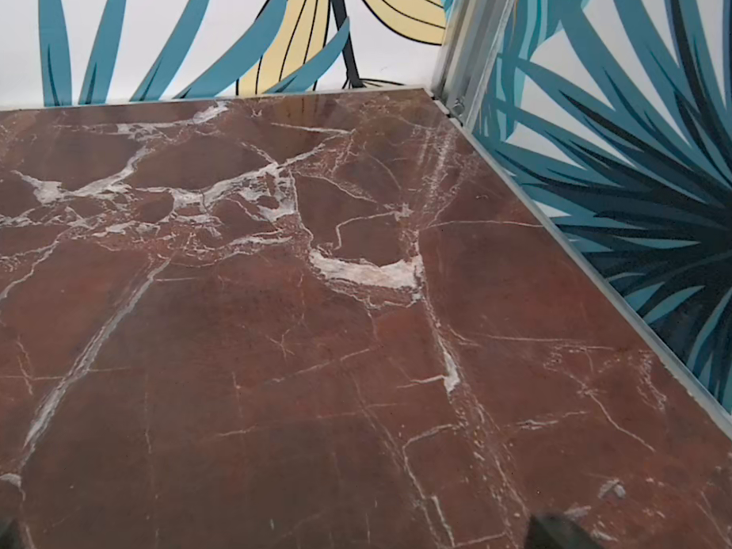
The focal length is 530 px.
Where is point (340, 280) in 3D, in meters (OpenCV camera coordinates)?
(-0.017, 0.002, 0.300)

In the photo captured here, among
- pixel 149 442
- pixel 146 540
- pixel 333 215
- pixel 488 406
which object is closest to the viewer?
pixel 146 540

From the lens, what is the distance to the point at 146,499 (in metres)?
0.198

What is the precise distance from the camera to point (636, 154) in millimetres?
385

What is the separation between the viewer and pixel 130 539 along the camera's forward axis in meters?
0.188

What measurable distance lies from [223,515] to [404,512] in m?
0.071

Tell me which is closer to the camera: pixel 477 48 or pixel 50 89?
pixel 50 89

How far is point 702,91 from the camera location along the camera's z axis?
13.38 inches

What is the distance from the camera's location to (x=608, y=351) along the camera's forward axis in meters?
0.305

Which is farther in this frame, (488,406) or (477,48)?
(477,48)

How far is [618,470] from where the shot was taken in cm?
25.7

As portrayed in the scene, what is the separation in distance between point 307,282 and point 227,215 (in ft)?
0.223

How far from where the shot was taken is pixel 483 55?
0.490 m

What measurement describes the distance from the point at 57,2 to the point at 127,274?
0.732 feet

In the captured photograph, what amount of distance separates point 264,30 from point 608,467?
364 millimetres

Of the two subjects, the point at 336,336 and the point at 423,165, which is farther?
the point at 423,165

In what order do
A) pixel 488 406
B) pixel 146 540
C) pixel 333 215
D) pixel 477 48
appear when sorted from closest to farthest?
pixel 146 540 → pixel 488 406 → pixel 333 215 → pixel 477 48

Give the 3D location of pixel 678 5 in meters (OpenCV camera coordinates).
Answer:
(0.178, -0.148, 0.342)

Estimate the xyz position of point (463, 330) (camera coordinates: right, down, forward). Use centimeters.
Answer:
(4.7, 2.6, 29.4)

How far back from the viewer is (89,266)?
0.267 metres

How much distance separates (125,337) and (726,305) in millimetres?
335

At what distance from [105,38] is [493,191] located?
0.309 m

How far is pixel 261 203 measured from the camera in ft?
1.085
